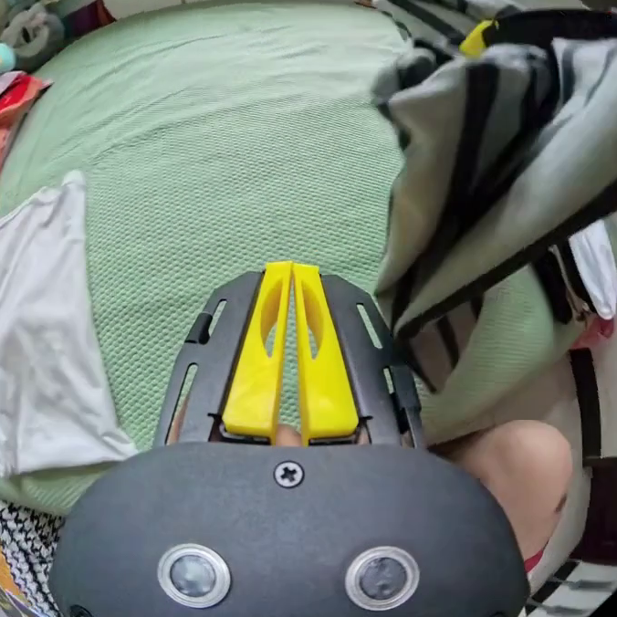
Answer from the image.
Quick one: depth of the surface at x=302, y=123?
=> That's 32.6 cm.
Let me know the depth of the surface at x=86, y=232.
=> It's 23.6 cm away.
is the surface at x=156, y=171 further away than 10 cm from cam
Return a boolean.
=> true
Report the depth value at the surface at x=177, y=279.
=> The surface at x=177, y=279 sits about 24.5 cm away.
